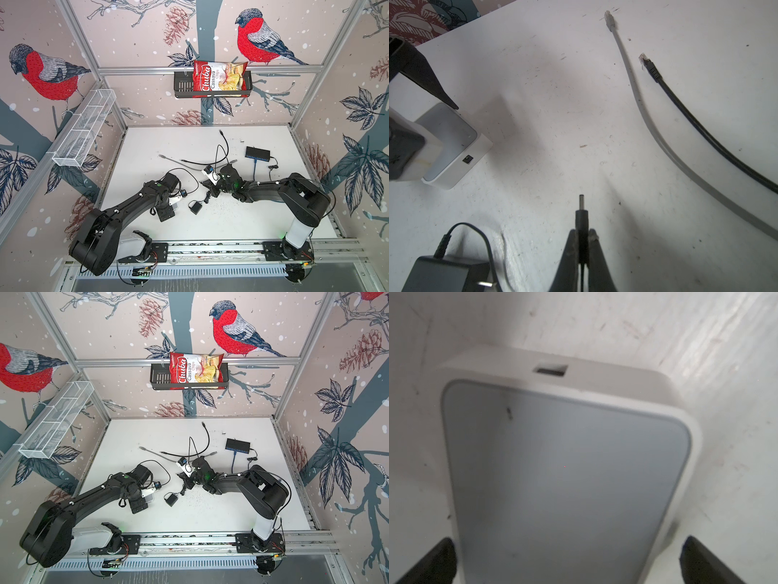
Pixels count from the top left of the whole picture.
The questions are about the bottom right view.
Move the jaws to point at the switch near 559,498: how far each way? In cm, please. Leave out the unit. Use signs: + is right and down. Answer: +0, -3
